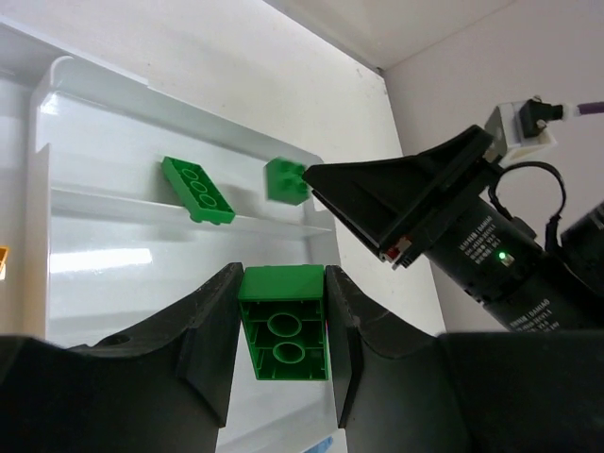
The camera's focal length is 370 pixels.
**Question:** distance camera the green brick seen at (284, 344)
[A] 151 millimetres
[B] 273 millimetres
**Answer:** A

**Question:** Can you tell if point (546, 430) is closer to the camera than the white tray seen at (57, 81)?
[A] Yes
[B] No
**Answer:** A

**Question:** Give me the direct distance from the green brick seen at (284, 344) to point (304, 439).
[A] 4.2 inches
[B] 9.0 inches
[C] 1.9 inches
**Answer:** B

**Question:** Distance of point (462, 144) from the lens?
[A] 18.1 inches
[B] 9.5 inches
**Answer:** B

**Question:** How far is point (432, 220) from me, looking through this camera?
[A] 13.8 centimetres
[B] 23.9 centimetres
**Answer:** B

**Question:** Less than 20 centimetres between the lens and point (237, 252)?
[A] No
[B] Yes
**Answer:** A

